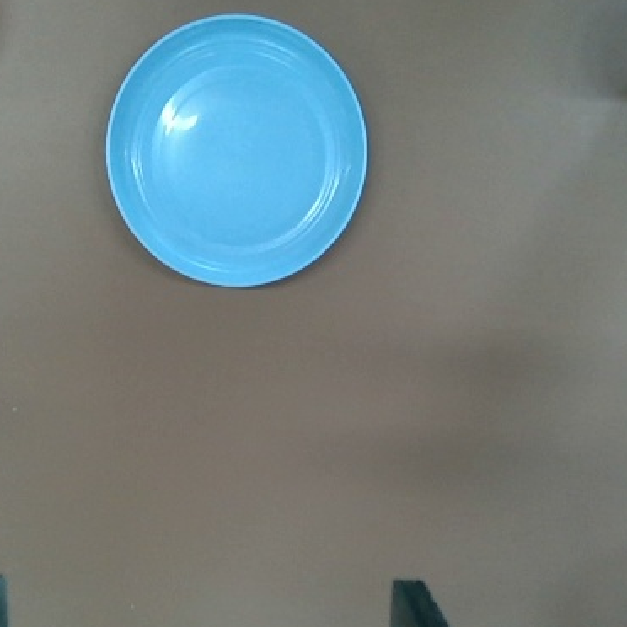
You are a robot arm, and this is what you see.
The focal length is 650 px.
### check: width of the blue plate < 40 cm?
Yes

